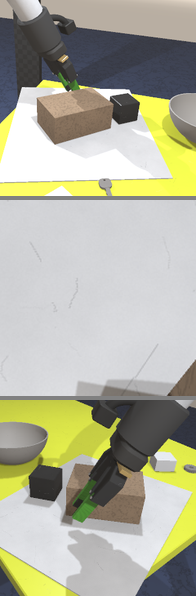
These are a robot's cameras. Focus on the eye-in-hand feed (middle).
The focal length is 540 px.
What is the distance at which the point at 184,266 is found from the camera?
22.4 centimetres

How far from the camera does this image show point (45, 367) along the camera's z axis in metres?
0.202

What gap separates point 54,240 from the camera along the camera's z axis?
0.736ft

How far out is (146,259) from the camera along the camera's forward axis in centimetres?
22.4

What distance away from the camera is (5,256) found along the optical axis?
219 mm

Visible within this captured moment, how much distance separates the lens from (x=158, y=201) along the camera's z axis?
23.7 cm

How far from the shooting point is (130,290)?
8.57 inches
